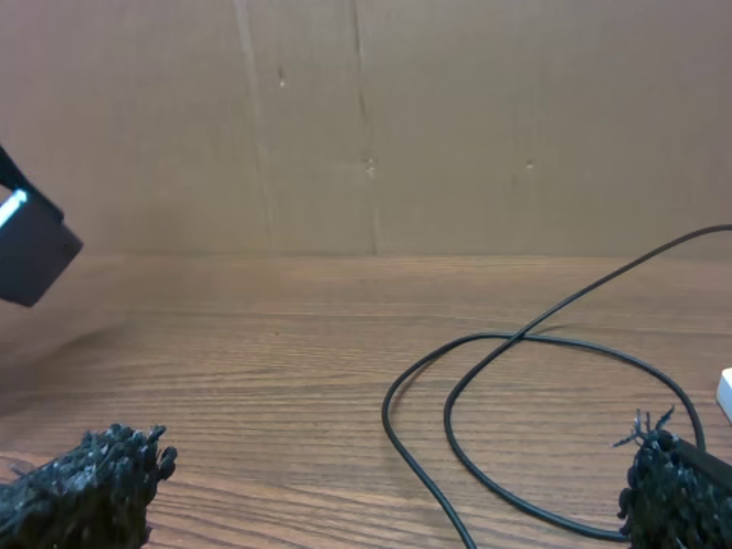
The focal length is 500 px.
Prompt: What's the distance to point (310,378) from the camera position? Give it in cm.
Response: Depth: 43.1 centimeters.

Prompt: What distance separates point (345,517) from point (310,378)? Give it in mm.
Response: Somewhere around 147 millimeters.

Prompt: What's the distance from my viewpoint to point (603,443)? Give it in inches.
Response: I'd estimate 12.9 inches.

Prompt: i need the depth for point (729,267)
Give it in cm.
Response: 52.8 centimeters, roughly.

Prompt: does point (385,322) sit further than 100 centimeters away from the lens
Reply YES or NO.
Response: NO.

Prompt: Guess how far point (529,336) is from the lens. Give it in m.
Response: 0.448 meters from the camera.

